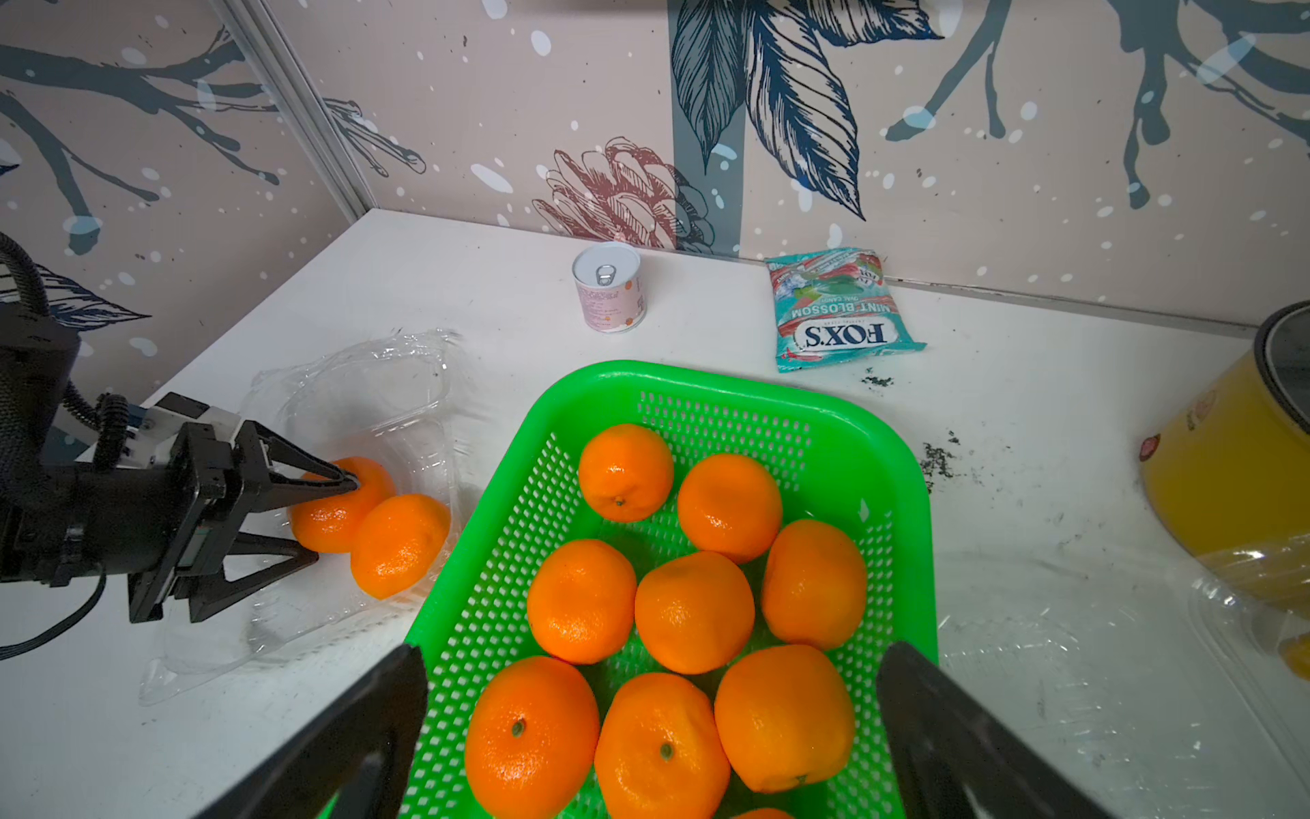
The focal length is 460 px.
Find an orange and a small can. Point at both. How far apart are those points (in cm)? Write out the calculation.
Orange: pixel (534, 723), depth ≈ 25.2 cm
Small can: pixel (607, 280), depth ≈ 48.1 cm
Difference in the image plane ≈ 28.6 cm
Depth difference = 48.1 - 25.2 = 22.9 cm
Distance = √(difference in the image plane² + depth difference²) = √(28.6² + 22.9²) = 36.6 cm
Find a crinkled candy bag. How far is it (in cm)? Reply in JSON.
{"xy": [839, 317], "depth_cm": 45.9}
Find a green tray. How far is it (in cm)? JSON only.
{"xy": [843, 467], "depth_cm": 32.4}
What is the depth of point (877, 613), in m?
0.263
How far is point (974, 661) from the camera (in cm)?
30.5
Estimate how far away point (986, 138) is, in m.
0.437
